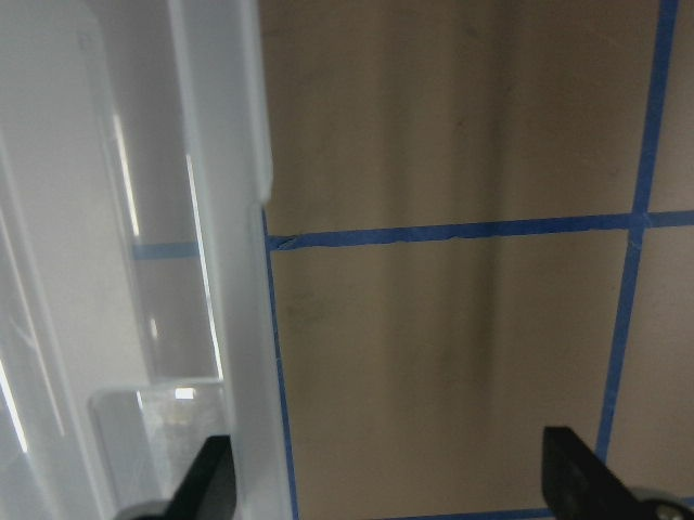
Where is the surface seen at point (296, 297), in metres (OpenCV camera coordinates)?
(-0.034, 0.024, 0.328)

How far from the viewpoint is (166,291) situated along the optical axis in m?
0.32

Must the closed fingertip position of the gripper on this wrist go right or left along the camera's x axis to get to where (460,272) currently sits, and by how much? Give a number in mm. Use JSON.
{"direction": "right", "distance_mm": 60}

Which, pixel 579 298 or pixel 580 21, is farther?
pixel 579 298

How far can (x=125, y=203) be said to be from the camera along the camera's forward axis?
303mm

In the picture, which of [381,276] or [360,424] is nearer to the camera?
[381,276]

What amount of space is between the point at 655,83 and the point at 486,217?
0.12 metres

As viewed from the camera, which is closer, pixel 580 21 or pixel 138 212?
pixel 580 21

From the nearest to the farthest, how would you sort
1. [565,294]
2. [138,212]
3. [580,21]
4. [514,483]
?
1. [580,21]
2. [138,212]
3. [565,294]
4. [514,483]

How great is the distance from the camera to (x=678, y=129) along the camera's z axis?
298mm

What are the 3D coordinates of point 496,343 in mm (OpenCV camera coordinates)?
(100, 57, 345)

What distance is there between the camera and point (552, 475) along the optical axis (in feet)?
0.46

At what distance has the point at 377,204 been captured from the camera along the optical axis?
1.011 ft

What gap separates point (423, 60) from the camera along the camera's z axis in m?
0.28

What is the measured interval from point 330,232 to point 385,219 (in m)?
0.04

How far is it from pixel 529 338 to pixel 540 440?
89mm

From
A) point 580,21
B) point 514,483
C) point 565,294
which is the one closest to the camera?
point 580,21

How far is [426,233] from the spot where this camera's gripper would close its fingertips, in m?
0.18

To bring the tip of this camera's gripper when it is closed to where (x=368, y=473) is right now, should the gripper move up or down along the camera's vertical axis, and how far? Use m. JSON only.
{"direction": "down", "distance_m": 0.104}

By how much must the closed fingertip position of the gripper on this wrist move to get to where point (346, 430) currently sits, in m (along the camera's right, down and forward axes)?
(-0.014, 0.066, 0.206)

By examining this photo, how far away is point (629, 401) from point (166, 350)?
0.33 m

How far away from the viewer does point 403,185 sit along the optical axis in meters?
0.30

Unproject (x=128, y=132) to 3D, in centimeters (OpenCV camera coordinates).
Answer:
(-12.6, -7.3, 28.9)

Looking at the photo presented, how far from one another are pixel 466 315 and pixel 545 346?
2.43 inches

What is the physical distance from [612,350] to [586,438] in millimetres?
75

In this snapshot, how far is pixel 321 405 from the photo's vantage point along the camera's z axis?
0.36 m

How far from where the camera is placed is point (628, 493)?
0.11m
